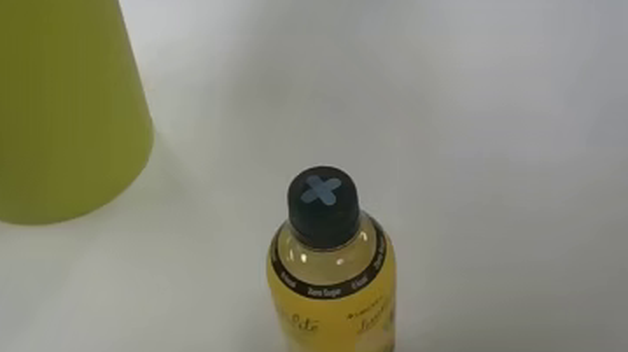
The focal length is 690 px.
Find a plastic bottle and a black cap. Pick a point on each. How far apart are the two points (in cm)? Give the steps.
Plastic bottle: at (333, 284), depth ≈ 31.2 cm
Black cap: at (319, 207), depth ≈ 28.7 cm
Gap across the image ≈ 3.3 cm
Depth gap = 31.2 - 28.7 = 2.5 cm
Total distance = sqrt(gap across the image^2 + depth gap^2) = sqrt(3.3^2 + 2.5^2) = 4.1 cm
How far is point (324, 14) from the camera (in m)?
0.67
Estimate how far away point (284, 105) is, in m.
0.60
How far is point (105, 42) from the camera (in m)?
0.46
